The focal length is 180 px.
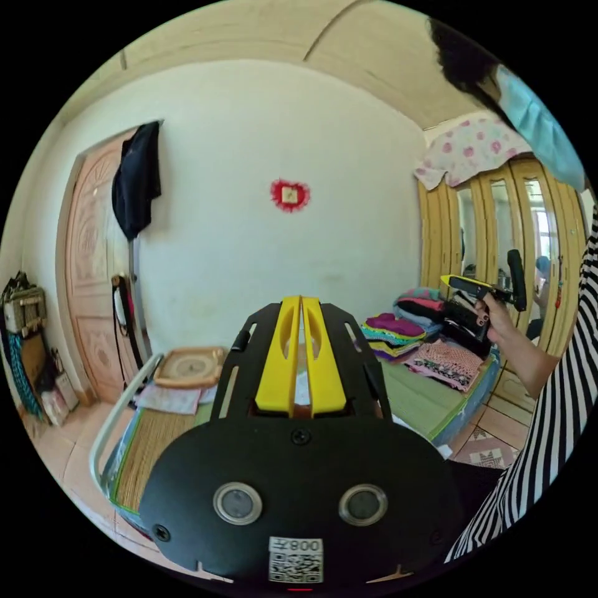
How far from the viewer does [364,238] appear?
1652mm

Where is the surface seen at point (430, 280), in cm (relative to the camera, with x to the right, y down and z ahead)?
(173.3, -32.6, 195.1)

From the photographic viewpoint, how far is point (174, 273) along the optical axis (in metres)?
1.174

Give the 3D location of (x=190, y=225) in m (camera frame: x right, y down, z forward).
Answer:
(-0.859, -0.621, 1.122)

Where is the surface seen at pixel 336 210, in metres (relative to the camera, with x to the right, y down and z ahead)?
(0.338, -0.884, 1.478)

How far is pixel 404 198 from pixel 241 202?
6.172 ft

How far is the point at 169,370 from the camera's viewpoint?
3.324ft

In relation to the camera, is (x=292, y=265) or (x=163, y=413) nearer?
(x=163, y=413)

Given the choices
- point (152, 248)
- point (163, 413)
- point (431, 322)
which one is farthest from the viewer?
point (431, 322)

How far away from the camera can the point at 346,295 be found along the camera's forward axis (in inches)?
69.48

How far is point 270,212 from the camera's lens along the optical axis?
130.8cm

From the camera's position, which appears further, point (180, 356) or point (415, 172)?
point (415, 172)

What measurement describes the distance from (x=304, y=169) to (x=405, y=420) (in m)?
1.976

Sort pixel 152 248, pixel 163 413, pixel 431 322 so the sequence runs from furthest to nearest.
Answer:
pixel 431 322, pixel 152 248, pixel 163 413

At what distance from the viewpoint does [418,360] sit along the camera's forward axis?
3.795 ft

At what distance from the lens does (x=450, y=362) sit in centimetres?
94.2

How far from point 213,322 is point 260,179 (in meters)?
1.274

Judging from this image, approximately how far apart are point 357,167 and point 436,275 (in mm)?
1622

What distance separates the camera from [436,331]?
1470 mm

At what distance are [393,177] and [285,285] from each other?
180.3 centimetres

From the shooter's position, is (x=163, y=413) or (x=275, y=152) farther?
(x=275, y=152)

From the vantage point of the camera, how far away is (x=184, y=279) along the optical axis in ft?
3.996

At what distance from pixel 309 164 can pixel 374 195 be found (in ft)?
2.508
